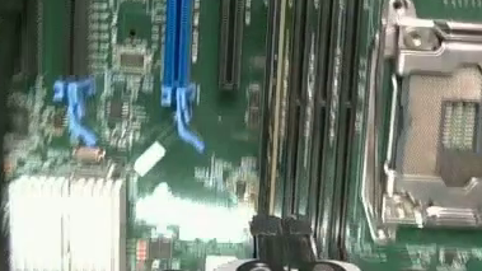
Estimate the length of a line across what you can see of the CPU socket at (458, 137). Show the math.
True span ≈ 8.5 cm
Endpoints: (455, 227), (464, 21)
Span in pixels = sqrt((464 - 455)^2 + (227 - 21)^2) = 206 px
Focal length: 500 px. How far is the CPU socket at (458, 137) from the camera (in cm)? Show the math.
Depth = focal length * true span / span in pixels = 500 * 8.5 / 206 = 20.6 cm
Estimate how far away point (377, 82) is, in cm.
20.3
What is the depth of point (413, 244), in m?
0.212
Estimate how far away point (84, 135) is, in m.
0.188
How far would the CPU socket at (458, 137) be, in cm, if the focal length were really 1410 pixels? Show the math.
Depth = focal length * true span / span in pixels = 1410 * 8.5 / 206 = 58.2 cm
